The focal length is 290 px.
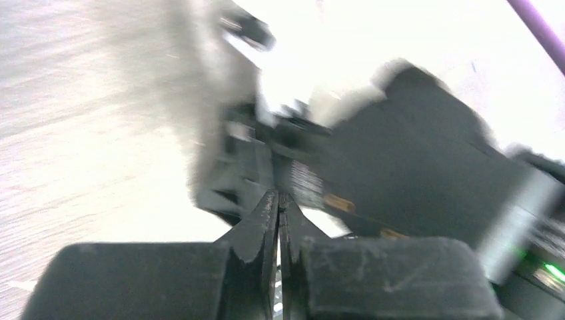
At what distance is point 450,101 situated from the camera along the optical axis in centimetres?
9.0

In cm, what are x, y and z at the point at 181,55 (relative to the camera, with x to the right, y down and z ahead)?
(-8.3, -8.8, 23.8)

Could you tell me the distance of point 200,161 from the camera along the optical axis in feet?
0.898

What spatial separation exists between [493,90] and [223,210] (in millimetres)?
382

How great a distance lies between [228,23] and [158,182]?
16.4 cm

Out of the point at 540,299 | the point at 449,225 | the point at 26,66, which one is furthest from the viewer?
the point at 26,66

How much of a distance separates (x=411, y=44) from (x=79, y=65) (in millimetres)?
314

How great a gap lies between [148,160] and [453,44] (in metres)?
0.353

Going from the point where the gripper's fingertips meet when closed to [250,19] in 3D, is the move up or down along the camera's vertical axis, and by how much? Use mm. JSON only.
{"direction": "up", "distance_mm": 98}

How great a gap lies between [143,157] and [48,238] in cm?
10.8

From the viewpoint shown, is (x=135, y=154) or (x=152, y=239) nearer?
(x=135, y=154)

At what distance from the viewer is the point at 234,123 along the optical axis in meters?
0.176

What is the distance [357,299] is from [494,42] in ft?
1.446

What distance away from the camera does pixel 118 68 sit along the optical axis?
0.739 feet

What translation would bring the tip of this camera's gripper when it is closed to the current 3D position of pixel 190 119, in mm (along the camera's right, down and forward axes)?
(-79, -56, 108)

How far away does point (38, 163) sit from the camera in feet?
0.748

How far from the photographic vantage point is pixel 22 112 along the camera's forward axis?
0.213m

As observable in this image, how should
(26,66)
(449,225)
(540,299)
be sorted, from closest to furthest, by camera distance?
1. (449,225)
2. (540,299)
3. (26,66)

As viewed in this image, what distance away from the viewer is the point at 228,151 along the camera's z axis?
19.8cm

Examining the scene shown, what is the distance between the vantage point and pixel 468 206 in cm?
8.2

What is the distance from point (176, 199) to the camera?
0.278 meters

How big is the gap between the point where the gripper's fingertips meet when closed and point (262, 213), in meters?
0.044

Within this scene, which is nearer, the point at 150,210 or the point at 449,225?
the point at 449,225

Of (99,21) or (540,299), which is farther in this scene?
(99,21)

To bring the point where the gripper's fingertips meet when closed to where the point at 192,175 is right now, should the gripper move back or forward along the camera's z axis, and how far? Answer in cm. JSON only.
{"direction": "forward", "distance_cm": 12.6}

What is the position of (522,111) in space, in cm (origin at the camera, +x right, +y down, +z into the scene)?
(34.8, -7.4, 41.3)

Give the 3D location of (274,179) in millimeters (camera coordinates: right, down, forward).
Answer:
(-5, 11, 184)
